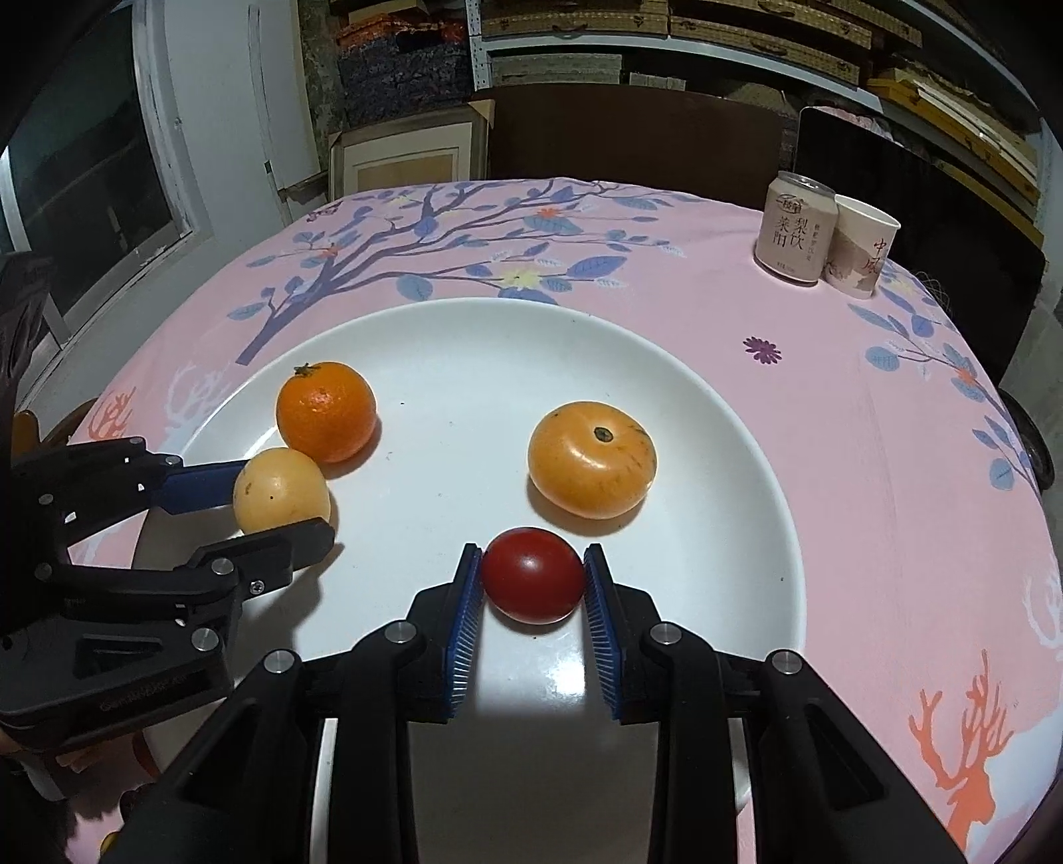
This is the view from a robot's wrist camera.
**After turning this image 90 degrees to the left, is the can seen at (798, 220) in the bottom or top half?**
Top

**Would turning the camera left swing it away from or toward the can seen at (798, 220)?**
Away from

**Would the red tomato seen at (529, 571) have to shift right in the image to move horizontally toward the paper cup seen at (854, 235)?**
Yes

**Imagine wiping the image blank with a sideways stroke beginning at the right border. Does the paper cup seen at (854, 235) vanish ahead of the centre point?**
Yes

